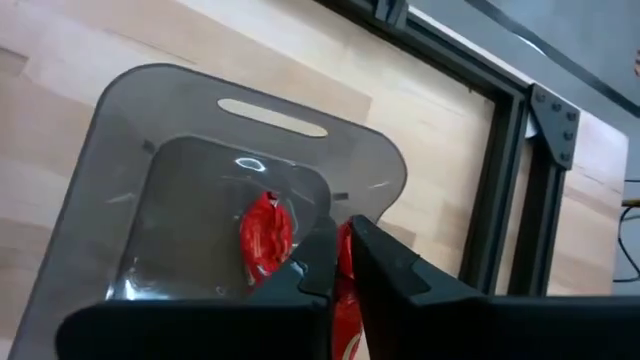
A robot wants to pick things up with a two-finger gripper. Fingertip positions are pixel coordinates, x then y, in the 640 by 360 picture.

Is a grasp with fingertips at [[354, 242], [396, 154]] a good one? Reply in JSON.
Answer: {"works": false, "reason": "off_balance"}

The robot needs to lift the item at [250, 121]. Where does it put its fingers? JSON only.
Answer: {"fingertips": [[250, 66], [260, 166]]}

